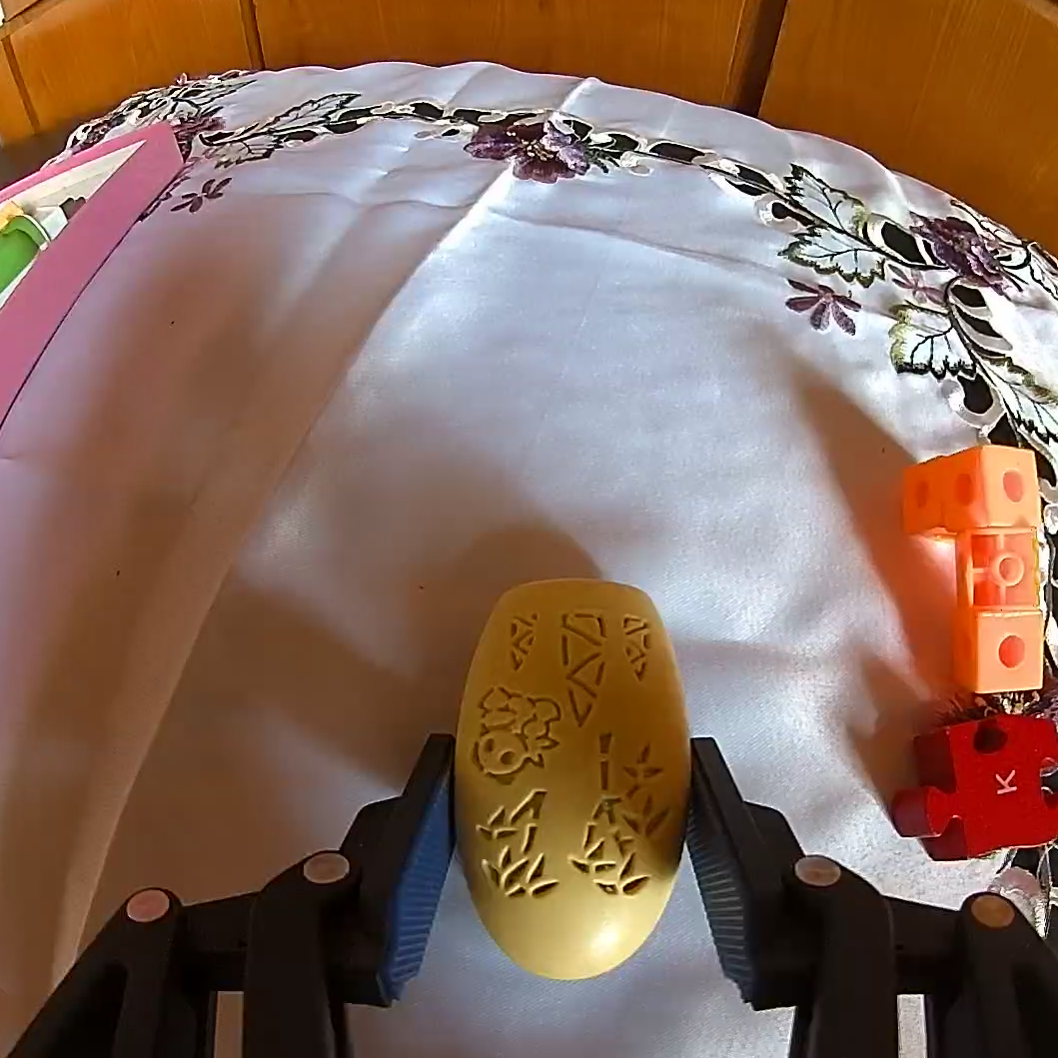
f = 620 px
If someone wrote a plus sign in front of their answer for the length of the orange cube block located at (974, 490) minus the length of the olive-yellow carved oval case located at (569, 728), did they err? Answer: yes
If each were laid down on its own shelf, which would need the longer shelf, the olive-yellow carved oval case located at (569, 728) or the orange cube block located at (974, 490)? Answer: the olive-yellow carved oval case
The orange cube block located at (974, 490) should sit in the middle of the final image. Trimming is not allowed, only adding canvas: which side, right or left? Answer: right
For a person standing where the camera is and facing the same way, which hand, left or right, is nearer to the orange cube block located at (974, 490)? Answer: right
